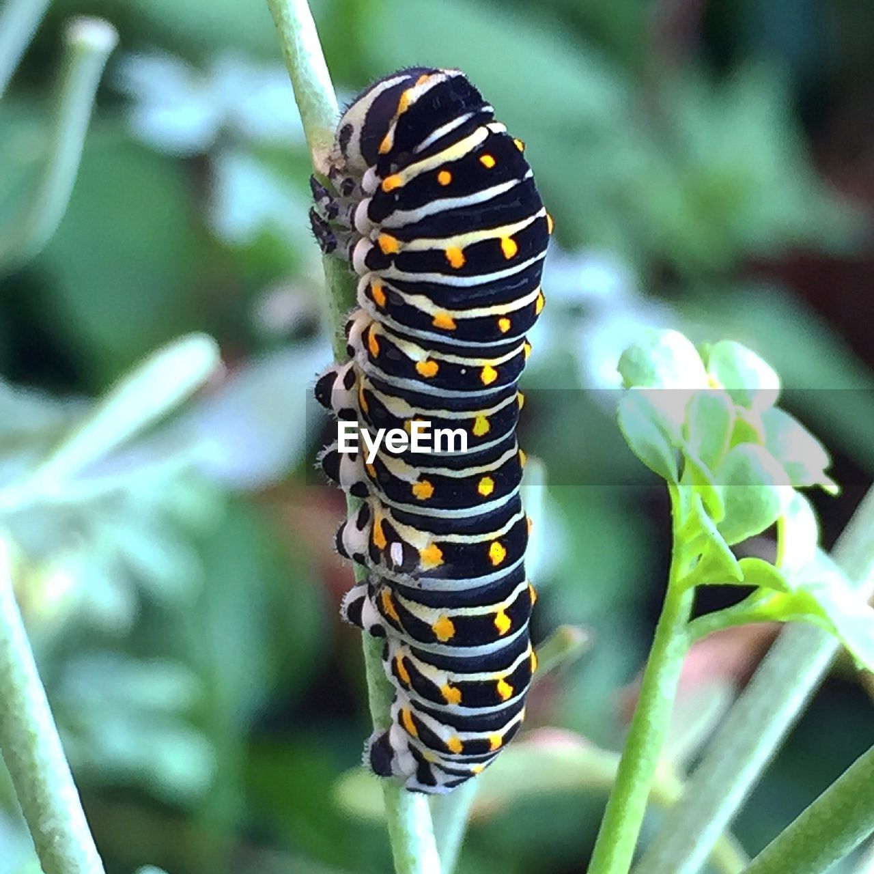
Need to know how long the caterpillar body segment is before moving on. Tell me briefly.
Best guess, 4 cm.

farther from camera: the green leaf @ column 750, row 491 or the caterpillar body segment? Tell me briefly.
Looks like the caterpillar body segment.

